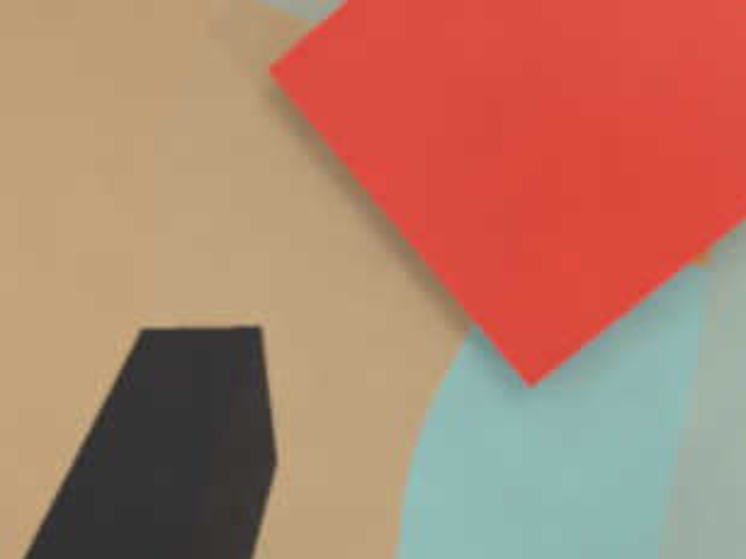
> Estimate the vertical offset, in the tool frame, from the end-effector axis to point (185, 30). Measure in millimetres. Format: JSON Count up as positive.
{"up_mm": 3}
> Along the line the hand is pointing, how far ahead of the fingertips does the tile at (562, 93) lie? Measure in millimetres. Format: JSON
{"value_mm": 90}
> I need the approach-axis distance from the fingertips to point (185, 30). Measure in millimetres. Format: JSON
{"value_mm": 107}
> What is the lateral distance, with direction, from the gripper tips to point (185, 30)? Measure in millimetres. Format: JSON Use signs: + is right.
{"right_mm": -67}
